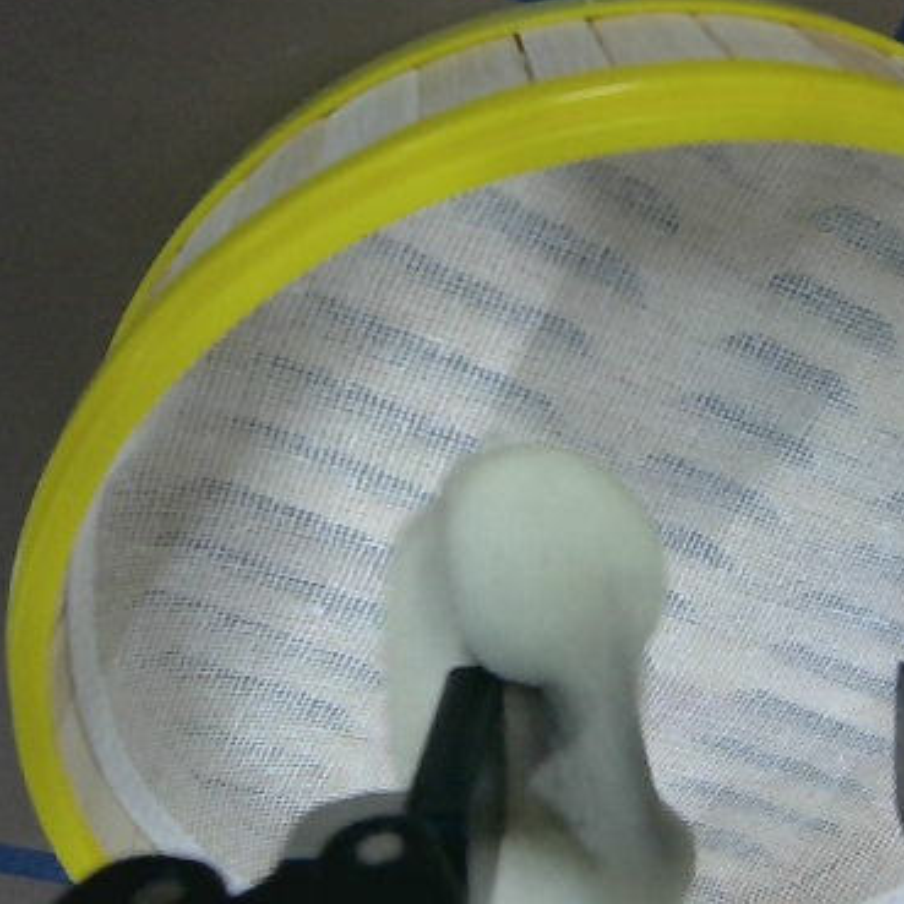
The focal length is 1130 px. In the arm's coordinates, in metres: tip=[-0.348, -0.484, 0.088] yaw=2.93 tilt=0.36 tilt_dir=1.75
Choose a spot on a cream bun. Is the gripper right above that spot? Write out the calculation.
Cream bun: at (549, 574)
Spot straight below the gripper: (623, 475)
Gap right in the image ≈ -0.020 m
Gap up in the image ≈ 0.025 m, ignoring height (the point only appears below the landing spot because of the viewpoint)
Image right, in the arm's axes = (cos(yaw), sin(yaw)) = (cos(2.93), sin(2.93)) = (-0.978, 0.210)
Image up, in the arm's axes = (-sin(yaw), cos(yaw)) = (-0.210, -0.978)
Move = gap right · image right + gap up · image up = -0.020 · (-0.978, 0.210) + 0.025 · (-0.210, -0.978) = (0.014, -0.029) m
New position = tip + move = (-0.348, -0.484) + (0.014, -0.029) = (-0.334, -0.513) m
Length of the move = √(0.014² + (-0.029)²) = 0.032 m
Lined up (within 0.02 m)? 0.032 ≥ 0.02, so no
